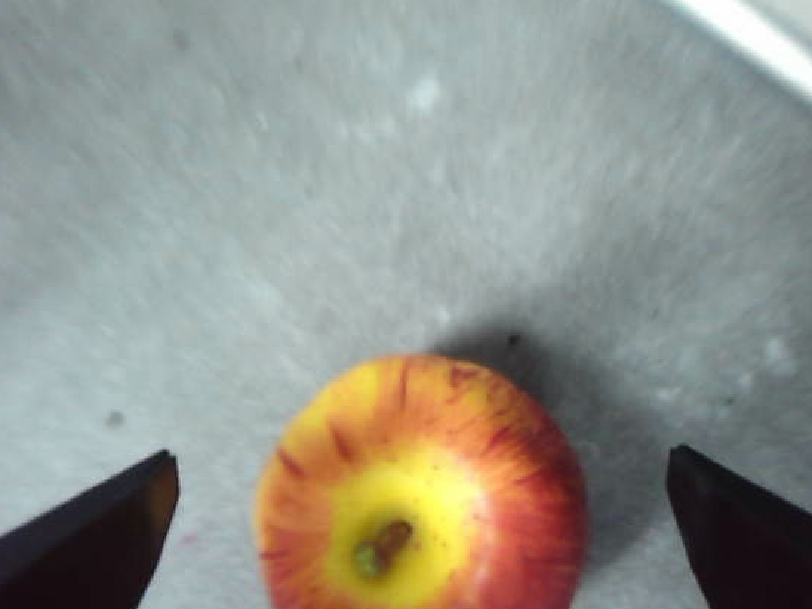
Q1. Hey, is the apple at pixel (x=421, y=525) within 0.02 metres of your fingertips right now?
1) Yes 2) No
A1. 1)

